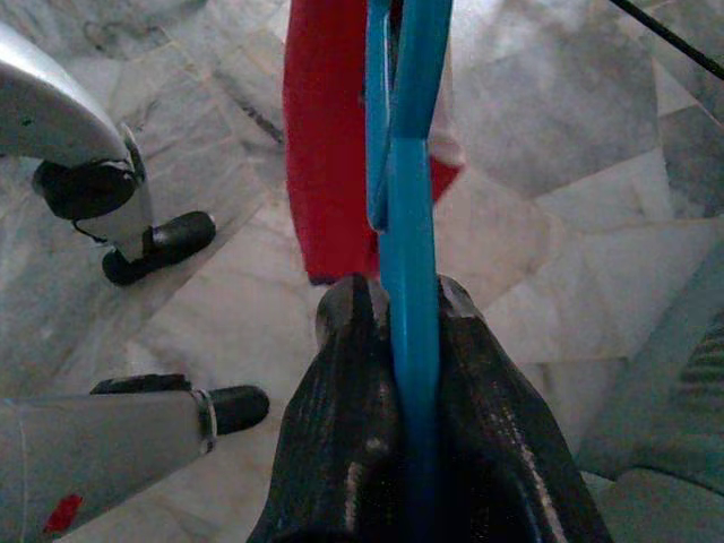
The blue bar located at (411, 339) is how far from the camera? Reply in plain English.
Its depth is about 6.7 centimeters.
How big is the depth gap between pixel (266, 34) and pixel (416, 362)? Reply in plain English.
Pixel (266, 34) sits 73.8 centimeters further back.
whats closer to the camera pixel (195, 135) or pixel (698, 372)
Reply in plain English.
Pixel (698, 372).
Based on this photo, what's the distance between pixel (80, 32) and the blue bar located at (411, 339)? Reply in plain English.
Roughly 97.9 centimeters.
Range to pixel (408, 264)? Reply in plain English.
I'd estimate 7.1 centimeters.
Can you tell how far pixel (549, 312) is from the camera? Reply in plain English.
Roughly 75.0 centimeters from the viewpoint.
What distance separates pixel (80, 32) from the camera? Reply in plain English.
Around 78.8 centimeters.
